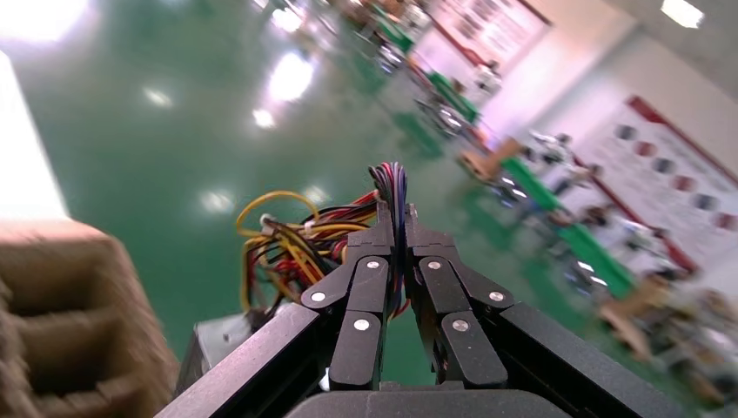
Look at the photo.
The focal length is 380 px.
Between the spot at (446, 334) and the spot at (81, 243), the one that lies farther from the camera is the spot at (81, 243).
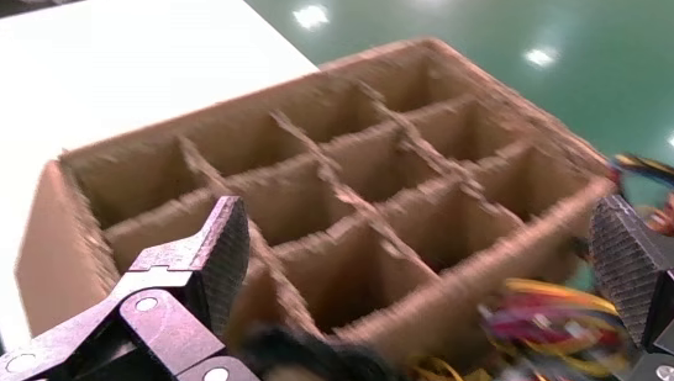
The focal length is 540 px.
Between the spot at (499, 290) and the spot at (301, 359), the one that lies farther from the camera is the spot at (499, 290).
